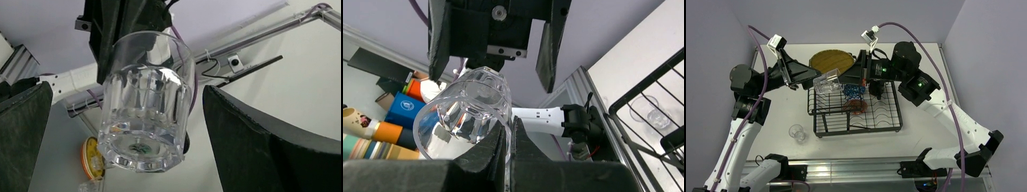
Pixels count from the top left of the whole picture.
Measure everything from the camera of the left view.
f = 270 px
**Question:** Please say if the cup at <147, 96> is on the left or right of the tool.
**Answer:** right

